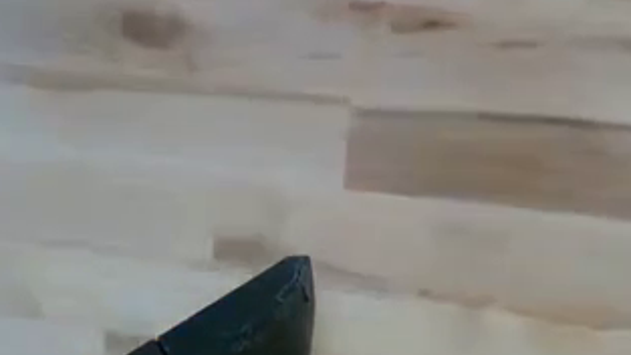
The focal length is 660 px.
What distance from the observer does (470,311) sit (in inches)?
12.19

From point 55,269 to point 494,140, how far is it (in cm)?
23.8

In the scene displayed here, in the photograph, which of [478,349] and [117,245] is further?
[117,245]

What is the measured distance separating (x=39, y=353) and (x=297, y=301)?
324mm

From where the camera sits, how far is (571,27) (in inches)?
10.99

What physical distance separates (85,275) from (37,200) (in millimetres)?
46

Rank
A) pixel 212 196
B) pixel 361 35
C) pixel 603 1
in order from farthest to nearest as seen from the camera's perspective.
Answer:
pixel 212 196 → pixel 361 35 → pixel 603 1

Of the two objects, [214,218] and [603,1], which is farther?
[214,218]

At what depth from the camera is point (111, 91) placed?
344 mm

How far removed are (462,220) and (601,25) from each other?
111mm

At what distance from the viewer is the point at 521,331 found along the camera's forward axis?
30.4 cm

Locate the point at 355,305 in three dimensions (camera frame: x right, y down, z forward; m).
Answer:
(0.021, 0.064, 0.325)

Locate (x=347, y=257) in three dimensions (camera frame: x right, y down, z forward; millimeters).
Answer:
(17, 39, 322)

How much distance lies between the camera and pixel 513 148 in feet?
0.963

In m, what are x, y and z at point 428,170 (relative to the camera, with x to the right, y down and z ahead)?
(0.054, -0.003, 0.306)

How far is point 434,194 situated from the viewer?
30.7cm

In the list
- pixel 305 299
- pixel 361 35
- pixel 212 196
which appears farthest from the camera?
pixel 212 196

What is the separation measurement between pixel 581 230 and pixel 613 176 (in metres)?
0.030

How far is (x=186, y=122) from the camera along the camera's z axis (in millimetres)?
335

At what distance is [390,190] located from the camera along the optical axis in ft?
1.024

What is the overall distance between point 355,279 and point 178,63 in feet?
0.449

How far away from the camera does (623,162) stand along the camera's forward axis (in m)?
0.281

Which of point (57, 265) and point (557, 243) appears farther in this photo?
point (57, 265)
